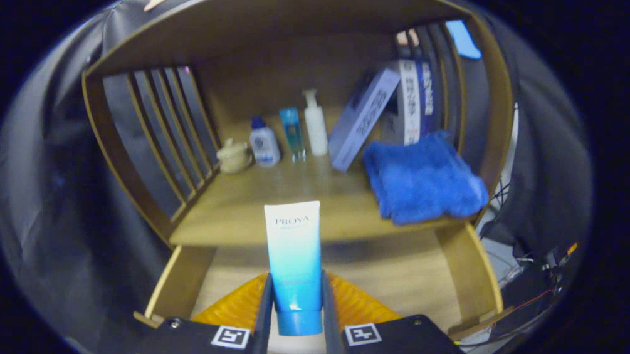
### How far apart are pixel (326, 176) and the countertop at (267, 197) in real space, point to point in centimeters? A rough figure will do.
13 cm

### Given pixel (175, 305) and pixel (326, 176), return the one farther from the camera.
Pixel (326, 176)

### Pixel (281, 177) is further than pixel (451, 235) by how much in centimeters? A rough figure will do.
14 cm

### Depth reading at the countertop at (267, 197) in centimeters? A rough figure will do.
38 cm

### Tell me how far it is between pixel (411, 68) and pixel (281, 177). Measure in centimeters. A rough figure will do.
38 cm

